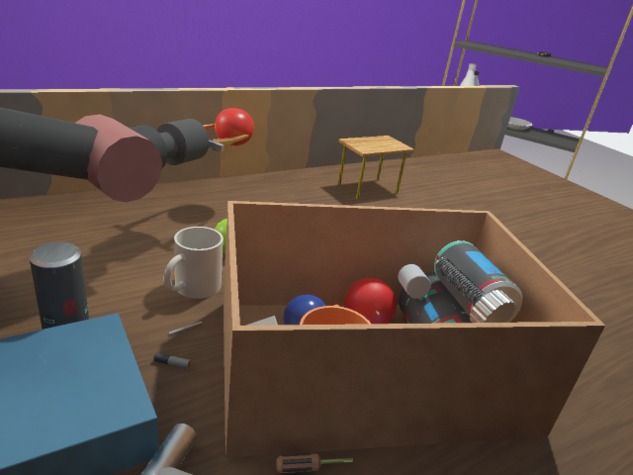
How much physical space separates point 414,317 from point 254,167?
635mm

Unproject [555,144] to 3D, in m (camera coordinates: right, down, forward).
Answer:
(0.993, -0.384, 2.078)

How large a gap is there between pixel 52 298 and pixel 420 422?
0.435 metres

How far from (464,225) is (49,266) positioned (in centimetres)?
54.5

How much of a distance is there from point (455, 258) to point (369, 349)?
234mm

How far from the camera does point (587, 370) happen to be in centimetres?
71.3

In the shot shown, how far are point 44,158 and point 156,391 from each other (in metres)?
0.326

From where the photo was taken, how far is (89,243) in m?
0.836

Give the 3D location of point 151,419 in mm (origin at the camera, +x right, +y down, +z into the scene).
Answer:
(-158, 174, 480)

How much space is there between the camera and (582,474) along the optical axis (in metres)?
0.557

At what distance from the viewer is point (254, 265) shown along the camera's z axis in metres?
0.708

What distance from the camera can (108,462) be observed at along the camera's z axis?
0.478m

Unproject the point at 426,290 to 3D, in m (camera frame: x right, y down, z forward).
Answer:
(0.149, 0.072, 0.676)

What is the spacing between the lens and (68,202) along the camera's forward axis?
3.123ft

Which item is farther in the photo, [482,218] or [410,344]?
[482,218]

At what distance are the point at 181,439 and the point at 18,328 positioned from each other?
11.81 inches

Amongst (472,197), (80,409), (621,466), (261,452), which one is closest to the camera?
(80,409)

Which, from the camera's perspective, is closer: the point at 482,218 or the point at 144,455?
the point at 144,455

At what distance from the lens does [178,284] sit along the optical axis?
728 millimetres

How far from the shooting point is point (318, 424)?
51.8 centimetres

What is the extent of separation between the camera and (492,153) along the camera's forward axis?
156.2 centimetres

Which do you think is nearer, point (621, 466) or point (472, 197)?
point (621, 466)

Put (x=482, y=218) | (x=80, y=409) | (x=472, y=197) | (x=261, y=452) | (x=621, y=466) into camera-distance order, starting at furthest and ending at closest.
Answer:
(x=472, y=197), (x=482, y=218), (x=621, y=466), (x=261, y=452), (x=80, y=409)
